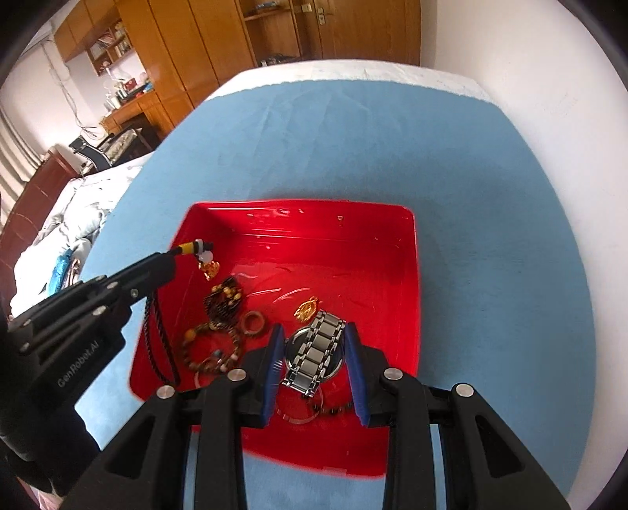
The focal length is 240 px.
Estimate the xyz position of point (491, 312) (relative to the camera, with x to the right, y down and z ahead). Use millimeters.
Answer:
(199, 50, 212)

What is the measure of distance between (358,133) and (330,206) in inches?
9.40

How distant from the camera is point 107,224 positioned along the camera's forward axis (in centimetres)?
38.6

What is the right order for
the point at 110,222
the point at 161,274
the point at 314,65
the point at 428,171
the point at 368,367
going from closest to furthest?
the point at 368,367, the point at 161,274, the point at 428,171, the point at 110,222, the point at 314,65

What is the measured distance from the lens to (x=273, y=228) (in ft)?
0.91

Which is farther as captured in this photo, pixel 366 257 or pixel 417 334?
pixel 366 257

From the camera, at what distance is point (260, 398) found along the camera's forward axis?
6.6 cm

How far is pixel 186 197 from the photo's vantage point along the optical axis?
0.36 metres

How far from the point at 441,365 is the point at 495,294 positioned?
4.31 inches

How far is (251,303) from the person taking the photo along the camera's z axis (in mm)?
253

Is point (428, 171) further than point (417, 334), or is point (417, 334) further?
point (428, 171)

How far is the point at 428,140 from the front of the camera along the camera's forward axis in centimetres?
35.5

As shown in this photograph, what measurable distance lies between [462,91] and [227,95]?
0.73 meters

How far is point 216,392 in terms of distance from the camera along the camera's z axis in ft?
0.21

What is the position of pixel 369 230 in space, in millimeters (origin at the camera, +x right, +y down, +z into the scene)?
(59, -39, 248)

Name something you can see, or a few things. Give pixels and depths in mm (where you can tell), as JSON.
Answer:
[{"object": "red tray", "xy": [408, 275]}, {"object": "dark braided cord necklace", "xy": [161, 337]}, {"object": "steel watch", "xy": [316, 353], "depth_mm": 103}, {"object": "blue cloth", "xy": [490, 196], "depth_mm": 283}, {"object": "brown ring", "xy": [253, 324]}, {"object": "small gold charm", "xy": [308, 308], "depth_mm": 236}]

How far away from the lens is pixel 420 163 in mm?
326

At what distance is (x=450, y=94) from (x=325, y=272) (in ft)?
2.12
